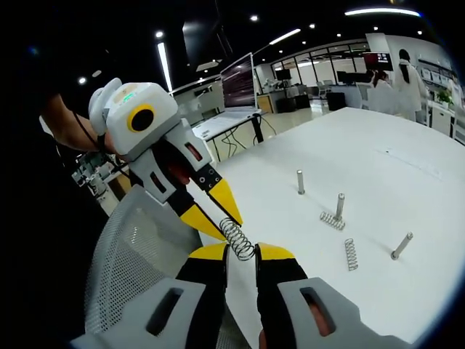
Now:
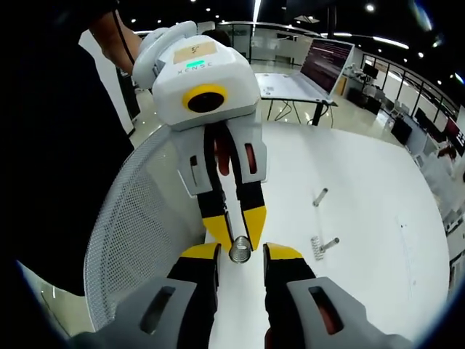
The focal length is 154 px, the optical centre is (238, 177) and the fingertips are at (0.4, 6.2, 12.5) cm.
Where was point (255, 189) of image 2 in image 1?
[208, 171]
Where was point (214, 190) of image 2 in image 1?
[178, 189]
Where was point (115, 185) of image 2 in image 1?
[101, 243]
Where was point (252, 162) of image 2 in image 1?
[196, 153]
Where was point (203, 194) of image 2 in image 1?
[170, 197]
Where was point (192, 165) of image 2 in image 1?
[153, 180]
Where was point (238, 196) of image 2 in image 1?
[201, 187]
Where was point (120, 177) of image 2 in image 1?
[105, 235]
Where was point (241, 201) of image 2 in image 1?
[205, 189]
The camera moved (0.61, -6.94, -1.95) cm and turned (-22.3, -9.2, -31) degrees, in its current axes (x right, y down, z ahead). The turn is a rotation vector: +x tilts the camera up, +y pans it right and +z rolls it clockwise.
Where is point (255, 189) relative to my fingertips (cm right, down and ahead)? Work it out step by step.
Match in image 1: (208, 171)
Lens distortion: small
With the camera's turn undone = (208, 171) rotated by (22.3, 9.2, 31) degrees = (255, 100)
Disparity in y = 100 - 189 = -89 px
Pixels from centre = 100 - 177 = -77 px
Depth = (focal length · move down - pixels from centre · move ahead) / disparity = (154 · (-6.94) - (-77) · (-1.95)) / (-89) = (-1068.76 - 150.15) / (-89) = -1218.91 / (-89) = 13.7 cm
Right of the camera = (x - centre x) · depth / focal length = (255 - 238) · 13.7 / 154 = 1.5 cm
Down from the camera = (y - centre y) · depth / focal length = (189 - 177) · 13.7 / 154 = 1.1 cm
From the fingertips = (right, down, depth) - fingertips = (1.5, 1.1, 13.7) - (0.4, 6.2, 12.5) = (1.1, -5.1, 1.2) cm
Between the fingers? no
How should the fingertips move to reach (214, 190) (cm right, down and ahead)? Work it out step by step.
Match in image 1: (178, 189)
Lens distortion: small
With the camera's turn undone = (178, 189) rotated by (22.3, 9.2, 31) degrees = (219, 103)
Disparity in y = 103 - 190 = -87 px
Pixels from centre = 103 - 177 = -74 px
Depth = (focal length · move down - pixels from centre · move ahead) / disparity = (154 · (-6.94) - (-74) · (-1.95)) / (-87) = (-1068.76 - 144.3) / (-87) = -1213.06 / (-87) = 13.9 cm
Right of the camera = (x - centre x) · depth / focal length = (214 - 238) · 13.9 / 154 = -2.2 cm
Down from the camera = (y - centre y) · depth / focal length = (190 - 177) · 13.9 / 154 = 1.2 cm
From the fingertips = (right, down, depth) - fingertips = (-2.2, 1.2, 13.9) - (0.4, 6.2, 12.5) = (-2.6, -5.0, 1.4) cm
Between the fingers? no
